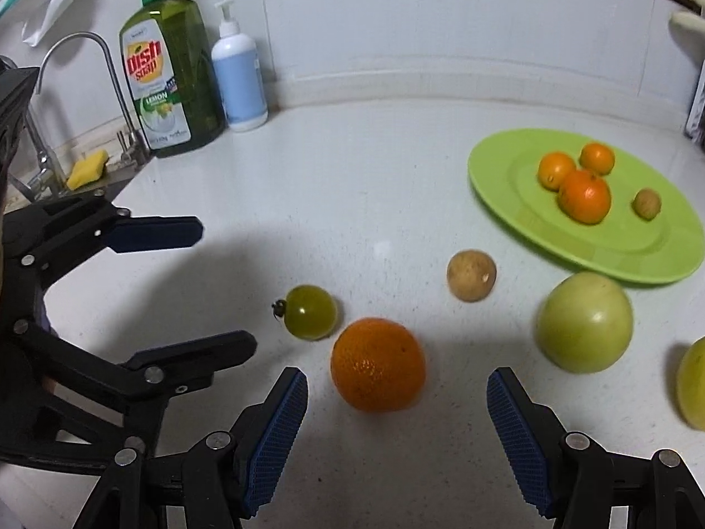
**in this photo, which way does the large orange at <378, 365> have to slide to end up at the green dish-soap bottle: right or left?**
left

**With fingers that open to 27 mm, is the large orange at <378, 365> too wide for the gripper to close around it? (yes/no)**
yes

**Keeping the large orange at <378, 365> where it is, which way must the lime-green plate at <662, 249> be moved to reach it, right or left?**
left

